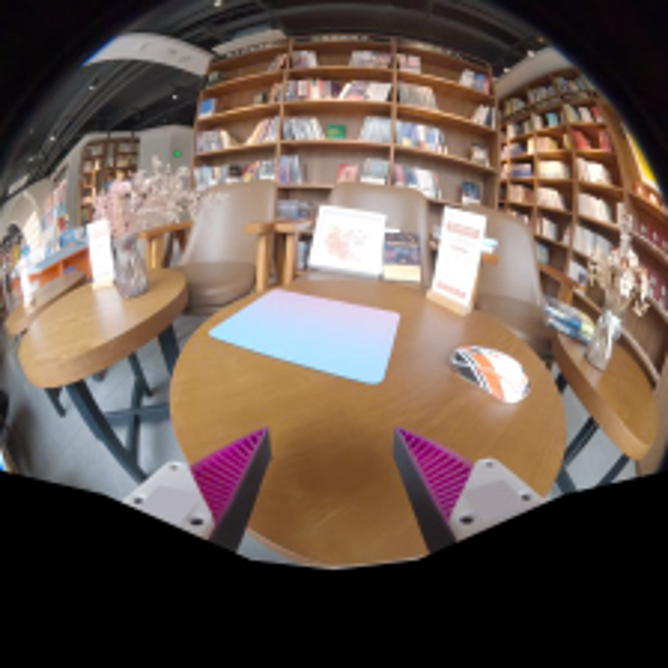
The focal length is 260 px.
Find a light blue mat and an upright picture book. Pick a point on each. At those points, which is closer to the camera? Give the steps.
Light blue mat: pixel (308, 332), depth ≈ 39.6 cm
Upright picture book: pixel (350, 240), depth ≈ 102.8 cm
Comparison: 39.6 < 102.8
Answer: light blue mat
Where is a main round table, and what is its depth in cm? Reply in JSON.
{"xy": [299, 448], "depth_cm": 21.8}
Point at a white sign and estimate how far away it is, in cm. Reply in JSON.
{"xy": [457, 260], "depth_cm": 49.2}
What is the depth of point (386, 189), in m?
1.036
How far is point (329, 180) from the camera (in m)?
1.929
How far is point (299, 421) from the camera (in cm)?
24.7
